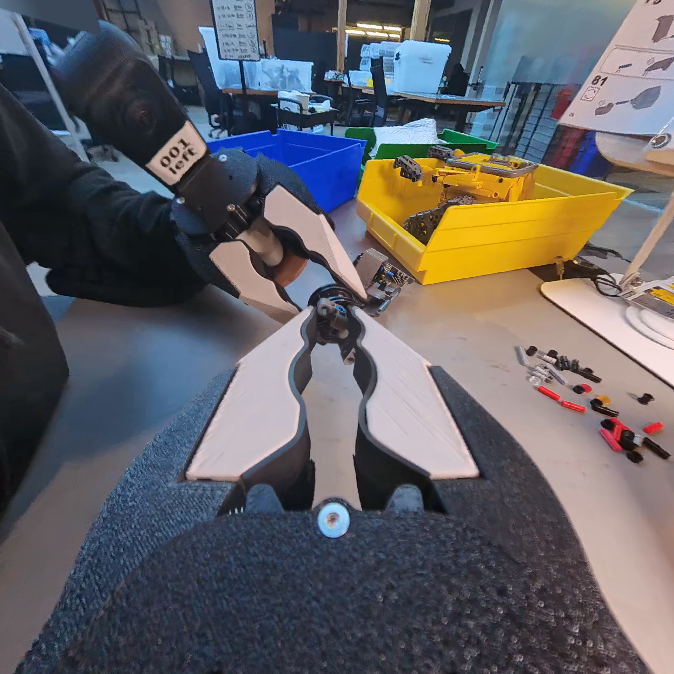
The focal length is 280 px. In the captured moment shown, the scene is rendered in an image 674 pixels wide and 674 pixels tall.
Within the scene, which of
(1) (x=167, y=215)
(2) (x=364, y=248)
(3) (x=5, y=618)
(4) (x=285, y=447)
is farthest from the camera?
(2) (x=364, y=248)

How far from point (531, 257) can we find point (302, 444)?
0.446m

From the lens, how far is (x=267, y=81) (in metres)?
2.285

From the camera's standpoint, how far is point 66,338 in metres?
0.271

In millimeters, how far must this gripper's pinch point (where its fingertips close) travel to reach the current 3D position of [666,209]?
372

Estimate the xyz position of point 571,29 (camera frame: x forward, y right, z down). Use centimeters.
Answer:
(343.4, 284.6, -373.3)

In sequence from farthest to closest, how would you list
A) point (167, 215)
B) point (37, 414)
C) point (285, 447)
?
point (167, 215) > point (37, 414) > point (285, 447)

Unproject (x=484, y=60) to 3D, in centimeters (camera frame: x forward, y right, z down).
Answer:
(459.5, 240.4, -448.6)

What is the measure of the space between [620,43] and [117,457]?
0.567 meters

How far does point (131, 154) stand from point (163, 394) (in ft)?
0.549

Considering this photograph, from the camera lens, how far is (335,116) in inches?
80.18

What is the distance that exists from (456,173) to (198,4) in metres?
7.408

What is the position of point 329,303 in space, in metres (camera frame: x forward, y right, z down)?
(0.145, -0.004, -0.017)

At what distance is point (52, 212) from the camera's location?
288 mm

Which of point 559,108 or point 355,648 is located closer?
point 355,648

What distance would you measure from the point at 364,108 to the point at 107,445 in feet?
15.928

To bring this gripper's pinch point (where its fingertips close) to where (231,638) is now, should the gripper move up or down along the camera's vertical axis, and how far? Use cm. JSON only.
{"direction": "down", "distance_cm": 5.6}

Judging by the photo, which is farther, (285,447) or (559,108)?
(559,108)

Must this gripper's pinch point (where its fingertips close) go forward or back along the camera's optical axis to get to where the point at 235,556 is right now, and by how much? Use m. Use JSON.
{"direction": "back", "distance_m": 0.106}

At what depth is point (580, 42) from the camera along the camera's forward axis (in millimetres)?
3378

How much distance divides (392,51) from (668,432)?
4903 mm

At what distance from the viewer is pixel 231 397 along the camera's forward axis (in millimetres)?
82

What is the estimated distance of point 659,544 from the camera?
6.51 inches

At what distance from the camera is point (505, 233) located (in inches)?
13.41

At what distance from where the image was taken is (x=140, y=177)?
2882mm

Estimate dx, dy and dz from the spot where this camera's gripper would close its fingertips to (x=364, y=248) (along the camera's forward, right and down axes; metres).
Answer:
(0.289, 0.043, -0.125)

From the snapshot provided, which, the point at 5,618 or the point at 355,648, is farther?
the point at 5,618
